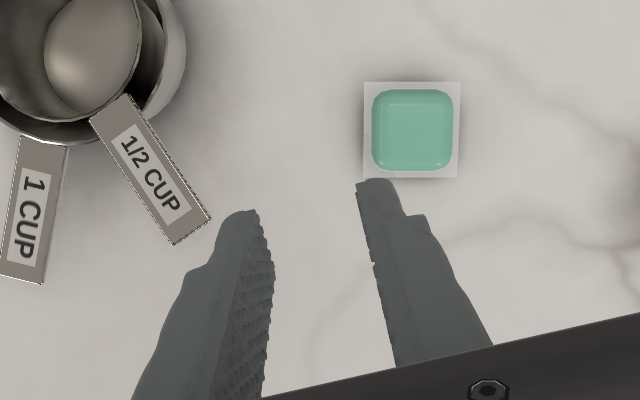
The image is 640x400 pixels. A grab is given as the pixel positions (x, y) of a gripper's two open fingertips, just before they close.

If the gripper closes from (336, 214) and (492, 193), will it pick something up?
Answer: No

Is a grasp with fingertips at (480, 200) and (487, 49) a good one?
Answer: No

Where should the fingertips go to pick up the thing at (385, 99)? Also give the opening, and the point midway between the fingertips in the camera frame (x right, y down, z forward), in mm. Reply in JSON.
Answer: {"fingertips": [[339, 130], [480, 129]], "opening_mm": 67, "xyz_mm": [42, -33, 272]}

